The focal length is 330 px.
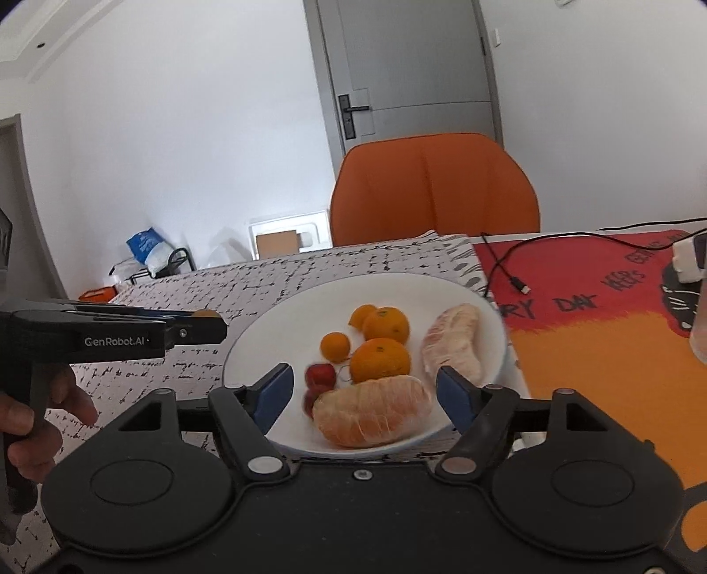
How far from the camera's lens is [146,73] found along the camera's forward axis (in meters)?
1.340

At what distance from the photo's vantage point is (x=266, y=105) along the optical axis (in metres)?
1.467

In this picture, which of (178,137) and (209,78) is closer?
(209,78)

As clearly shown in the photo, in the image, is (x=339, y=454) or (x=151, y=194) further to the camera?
(x=151, y=194)

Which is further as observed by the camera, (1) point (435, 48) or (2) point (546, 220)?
(1) point (435, 48)

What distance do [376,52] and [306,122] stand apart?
513mm

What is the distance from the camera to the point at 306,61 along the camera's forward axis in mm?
1349

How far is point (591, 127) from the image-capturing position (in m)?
0.690

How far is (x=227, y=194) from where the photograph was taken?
169.9 cm

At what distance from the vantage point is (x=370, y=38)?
127.2cm

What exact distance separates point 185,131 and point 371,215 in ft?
5.024

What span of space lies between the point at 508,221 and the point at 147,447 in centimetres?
74.8

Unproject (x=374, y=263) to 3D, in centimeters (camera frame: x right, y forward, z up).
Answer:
(1.4, 42.5, 3.6)

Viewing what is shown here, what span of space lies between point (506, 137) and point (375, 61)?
0.745 m

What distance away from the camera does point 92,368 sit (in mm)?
301

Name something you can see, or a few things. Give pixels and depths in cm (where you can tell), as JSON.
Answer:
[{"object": "black cable", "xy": [520, 284]}, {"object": "plate", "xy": [265, 336], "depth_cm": 27.2}]

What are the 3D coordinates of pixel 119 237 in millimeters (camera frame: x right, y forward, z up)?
(-1729, 1840, 385)

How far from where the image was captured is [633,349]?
0.212 meters
